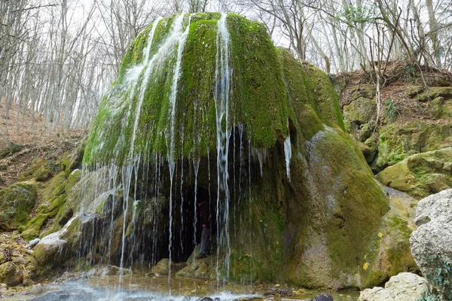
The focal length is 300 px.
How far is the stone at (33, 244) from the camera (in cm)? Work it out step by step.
Opposite edges: (28, 247), (38, 238)
Real span: about 36.5 cm
Span in pixels = sqrt((38 - 28)^2 + (247 - 238)^2) = 13 px
Distance = focal length * real span / span in pixels = 300 * 36.5 / 13 = 842.3 cm
